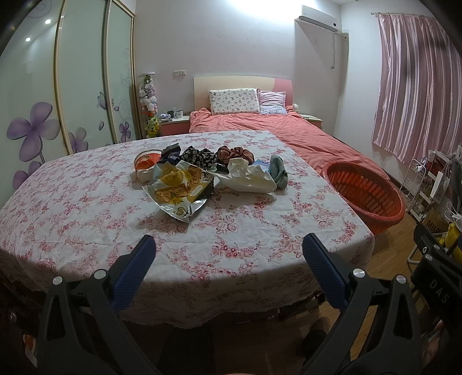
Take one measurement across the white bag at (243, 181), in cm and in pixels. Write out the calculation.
Physical size ≈ 5.3 cm
Edge pixels: (239, 191), (250, 165)
Size in the image = √((250 − 239)² + (191 − 165)²) = 28 px
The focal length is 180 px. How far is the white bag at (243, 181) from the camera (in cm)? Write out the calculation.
Distance from the camera = focal length × physical size ÷ size in the image = 180 × 5.3 ÷ 28 = 34.1 cm
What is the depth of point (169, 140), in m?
0.606
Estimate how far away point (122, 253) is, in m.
0.206
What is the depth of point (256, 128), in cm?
167.4
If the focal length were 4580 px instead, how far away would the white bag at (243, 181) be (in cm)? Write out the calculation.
Distance from the camera = focal length × physical size ÷ size in the image = 4580 × 5.3 ÷ 28 = 866.9 cm
